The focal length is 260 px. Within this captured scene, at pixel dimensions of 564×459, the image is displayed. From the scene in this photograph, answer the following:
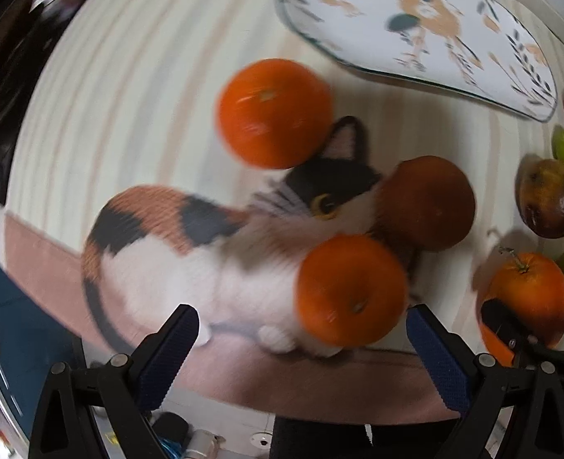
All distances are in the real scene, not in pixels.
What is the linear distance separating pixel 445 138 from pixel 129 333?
0.960ft

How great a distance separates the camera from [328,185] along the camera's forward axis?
0.516 feet

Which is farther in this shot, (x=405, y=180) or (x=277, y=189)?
(x=277, y=189)

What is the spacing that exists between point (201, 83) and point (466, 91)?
0.626ft

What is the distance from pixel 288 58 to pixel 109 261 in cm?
21.0

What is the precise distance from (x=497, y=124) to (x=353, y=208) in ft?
0.511

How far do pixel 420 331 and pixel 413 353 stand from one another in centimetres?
8.9

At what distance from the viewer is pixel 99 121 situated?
17.1 centimetres

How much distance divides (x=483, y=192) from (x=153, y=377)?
226 millimetres

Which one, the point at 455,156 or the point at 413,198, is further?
the point at 455,156

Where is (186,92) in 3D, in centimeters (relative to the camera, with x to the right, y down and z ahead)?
(-7.4, -10.3, 16.3)

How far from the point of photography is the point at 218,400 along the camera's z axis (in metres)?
0.171

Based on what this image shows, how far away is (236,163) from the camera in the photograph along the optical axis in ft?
0.531

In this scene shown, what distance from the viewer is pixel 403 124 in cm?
15.1

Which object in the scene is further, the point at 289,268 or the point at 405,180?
the point at 289,268

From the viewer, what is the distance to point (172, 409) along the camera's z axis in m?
1.022

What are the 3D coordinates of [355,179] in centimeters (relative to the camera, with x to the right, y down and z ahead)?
(4.6, -3.2, 15.6)

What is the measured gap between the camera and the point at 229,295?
0.165 m

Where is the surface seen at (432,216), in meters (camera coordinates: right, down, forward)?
(0.072, -0.007, 0.107)

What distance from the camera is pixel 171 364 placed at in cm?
8.3

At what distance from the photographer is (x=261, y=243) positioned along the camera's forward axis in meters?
0.162
